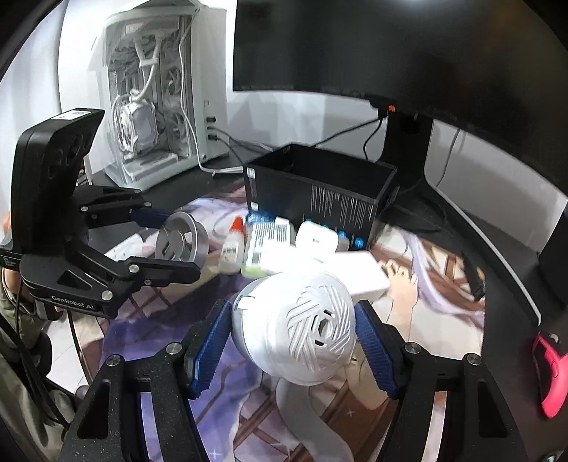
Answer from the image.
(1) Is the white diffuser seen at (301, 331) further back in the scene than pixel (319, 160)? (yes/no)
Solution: No.
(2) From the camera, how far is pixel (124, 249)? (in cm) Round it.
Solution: 26 cm.
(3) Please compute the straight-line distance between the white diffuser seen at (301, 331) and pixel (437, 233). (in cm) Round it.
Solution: 31 cm.
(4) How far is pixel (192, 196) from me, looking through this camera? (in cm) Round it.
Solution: 37 cm.
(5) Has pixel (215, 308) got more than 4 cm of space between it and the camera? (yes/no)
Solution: Yes.
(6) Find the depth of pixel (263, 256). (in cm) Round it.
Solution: 22 cm.
